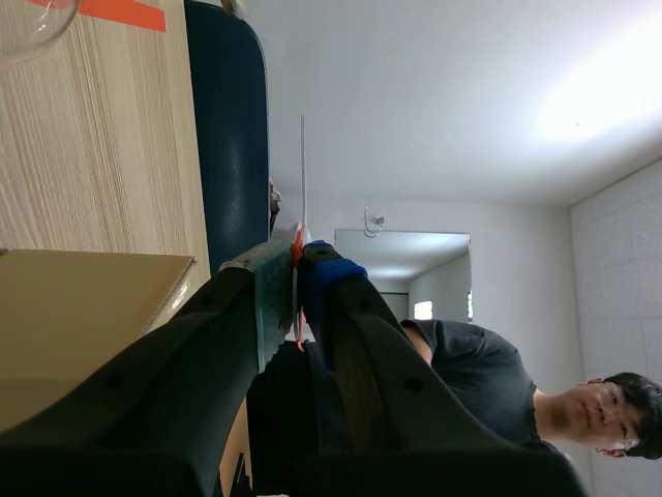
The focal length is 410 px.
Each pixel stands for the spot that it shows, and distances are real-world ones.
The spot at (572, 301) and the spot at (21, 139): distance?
2948 millimeters

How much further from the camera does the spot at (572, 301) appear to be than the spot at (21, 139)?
2370 millimeters

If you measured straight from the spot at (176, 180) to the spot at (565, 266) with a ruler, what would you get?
2770 millimeters

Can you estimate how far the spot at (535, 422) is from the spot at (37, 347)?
1084 millimeters

